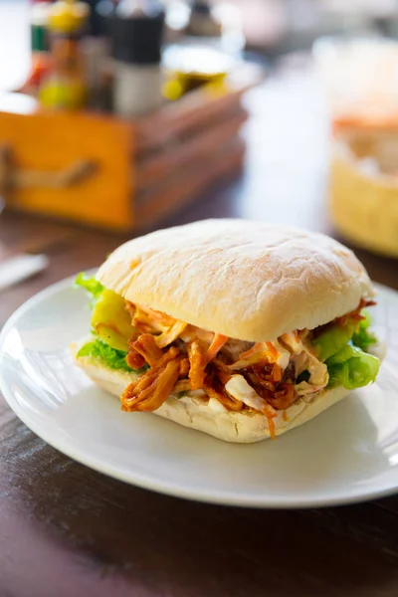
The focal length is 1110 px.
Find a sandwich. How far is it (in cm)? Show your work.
Position in the image: (231, 326)
Edge pixels: (94, 326), (374, 335)
Size in pixels = √((374 − 94)² + (335 − 326)²) = 280 px
Real size ≈ 12.5 cm
Distance = focal length × real size / size in pixels = 1110 × 12.5 / 280 = 49.6 cm
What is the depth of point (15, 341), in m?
0.54
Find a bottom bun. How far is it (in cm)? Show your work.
Position in the image: (215, 412)
Edge pixels: (78, 364), (344, 396)
Size in pixels = √((344 − 78)² + (396 − 364)²) = 268 px
Real size ≈ 11.7 cm
Distance = focal length × real size / size in pixels = 1110 × 11.7 / 268 = 48.5 cm
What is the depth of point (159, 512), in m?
0.45
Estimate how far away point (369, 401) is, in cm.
51.6
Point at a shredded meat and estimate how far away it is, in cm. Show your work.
Position in the image: (209, 362)
Edge pixels: (127, 362), (358, 320)
Size in pixels = √((358 − 127)² + (362 − 320)²) = 235 px
Real size ≈ 10.4 cm
Distance = focal length × real size / size in pixels = 1110 × 10.4 / 235 = 49.1 cm
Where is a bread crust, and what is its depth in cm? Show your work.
Position in the image: (240, 277)
Edge pixels: (100, 267), (371, 287)
Size in pixels = √((371 − 100)² + (287 − 267)²) = 272 px
Real size ≈ 12.2 cm
Distance = focal length × real size / size in pixels = 1110 × 12.2 / 272 = 49.8 cm
